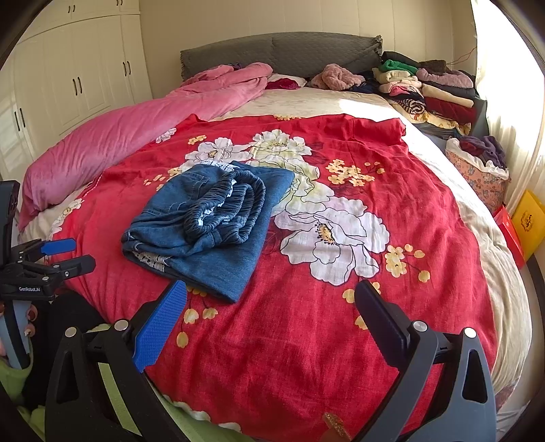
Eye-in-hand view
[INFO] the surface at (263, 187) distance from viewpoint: 10.5 inches.
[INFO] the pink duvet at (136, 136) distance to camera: 22.4 inches.
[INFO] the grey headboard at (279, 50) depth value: 60.4 inches.
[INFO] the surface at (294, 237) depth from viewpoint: 9.7 inches.
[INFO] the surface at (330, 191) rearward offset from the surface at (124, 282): 3.9 inches.
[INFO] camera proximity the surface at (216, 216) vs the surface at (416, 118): The surface at (216, 216).
